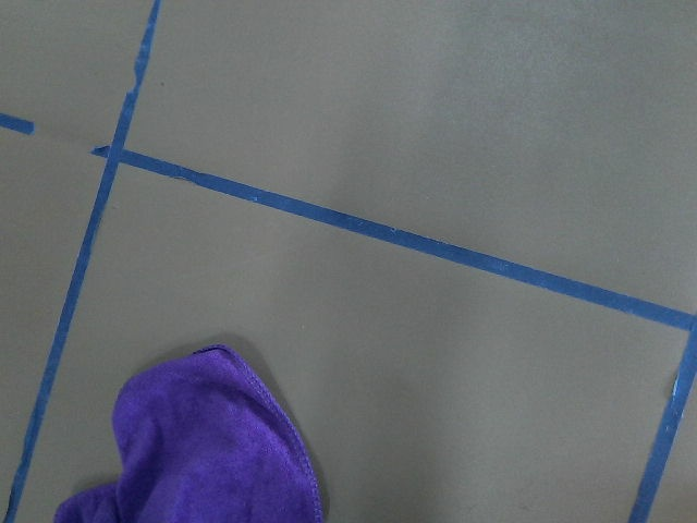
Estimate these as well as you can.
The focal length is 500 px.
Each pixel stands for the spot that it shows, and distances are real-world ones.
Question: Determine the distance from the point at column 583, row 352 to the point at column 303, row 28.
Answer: The distance is about 27.6 cm.

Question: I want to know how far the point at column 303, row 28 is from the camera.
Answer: Close to 34.0 cm.

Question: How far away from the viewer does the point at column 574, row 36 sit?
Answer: Roughly 31.0 cm.

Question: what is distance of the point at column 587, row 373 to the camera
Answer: I'd estimate 30.5 cm.

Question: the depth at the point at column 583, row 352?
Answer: Roughly 30.6 cm.

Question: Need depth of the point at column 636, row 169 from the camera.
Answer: Somewhere near 30.3 cm.

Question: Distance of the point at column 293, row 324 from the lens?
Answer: I'd say 33.8 cm.

